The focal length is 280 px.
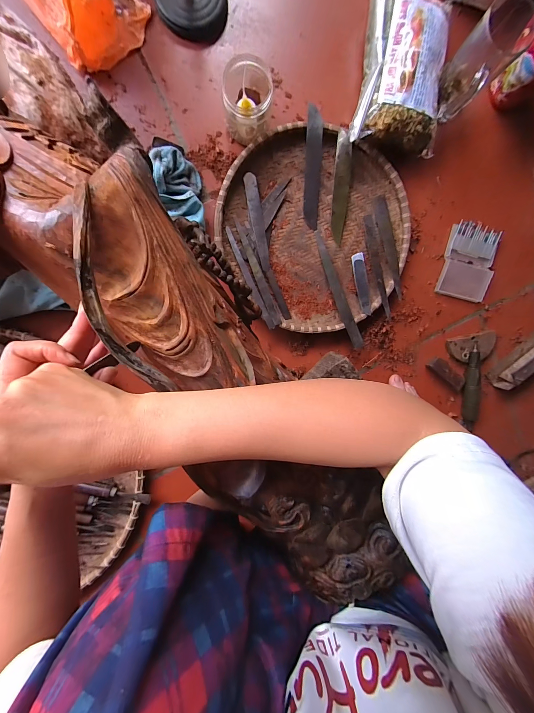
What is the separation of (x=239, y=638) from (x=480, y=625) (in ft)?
0.555

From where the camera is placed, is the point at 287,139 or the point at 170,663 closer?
the point at 170,663

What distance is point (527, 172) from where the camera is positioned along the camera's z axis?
533 millimetres

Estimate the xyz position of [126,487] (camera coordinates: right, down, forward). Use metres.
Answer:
(-0.268, 0.249, 0.524)

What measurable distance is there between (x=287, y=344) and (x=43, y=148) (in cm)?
39.9

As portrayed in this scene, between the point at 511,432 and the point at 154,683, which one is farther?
the point at 511,432

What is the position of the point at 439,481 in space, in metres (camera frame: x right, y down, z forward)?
(0.114, 0.082, 0.181)

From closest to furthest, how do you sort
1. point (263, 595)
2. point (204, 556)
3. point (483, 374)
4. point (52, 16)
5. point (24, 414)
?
1. point (24, 414)
2. point (204, 556)
3. point (263, 595)
4. point (52, 16)
5. point (483, 374)

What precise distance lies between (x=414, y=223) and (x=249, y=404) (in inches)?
20.39

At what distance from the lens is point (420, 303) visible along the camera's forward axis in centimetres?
54.4

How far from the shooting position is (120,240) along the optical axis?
0.216 metres

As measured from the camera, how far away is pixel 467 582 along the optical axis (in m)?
0.151

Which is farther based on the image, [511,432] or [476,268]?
[511,432]

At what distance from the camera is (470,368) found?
55.1 cm

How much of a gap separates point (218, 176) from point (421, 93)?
0.339 m

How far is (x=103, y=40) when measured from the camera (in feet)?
1.415

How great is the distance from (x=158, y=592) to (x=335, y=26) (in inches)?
31.15

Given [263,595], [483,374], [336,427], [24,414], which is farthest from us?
[483,374]

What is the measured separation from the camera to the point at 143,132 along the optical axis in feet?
1.482

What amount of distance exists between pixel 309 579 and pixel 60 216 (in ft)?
1.507

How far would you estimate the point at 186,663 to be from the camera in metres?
0.171

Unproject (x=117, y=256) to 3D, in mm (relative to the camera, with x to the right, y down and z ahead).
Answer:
(-118, -78, 217)

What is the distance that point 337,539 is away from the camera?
297mm
